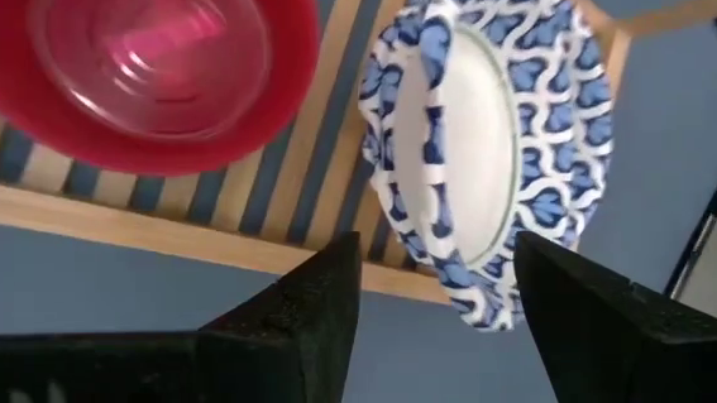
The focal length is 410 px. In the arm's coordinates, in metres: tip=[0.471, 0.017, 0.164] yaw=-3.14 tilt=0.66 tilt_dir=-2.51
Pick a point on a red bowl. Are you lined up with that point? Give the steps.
Red bowl: pixel (32, 101)
Where the gripper would land, going straight down: (288, 218)
Gap right in the image ≈ -0.101 m
Gap up in the image ≈ 0.045 m
Image right, in the arm's axes = (cos(yaw), sin(yaw)) = (cos(-3.14), sin(-3.14)) = (-1.000, -0.002)
Image up, in the arm's axes = (-sin(yaw), cos(yaw)) = (0.002, -1.000)
Move = gap right × image right + gap up × image up = -0.101 × (-1.000, -0.002) + 0.045 × (0.002, -1.000) = (0.101, -0.045) m
New position = tip + move = (0.471, 0.017) + (0.101, -0.045) = (0.572, -0.028) m
Length of the move = √(0.101² + (-0.045)²) = 0.111 m
Lined up (within 0.02 m)? 0.111 ≥ 0.02, so no
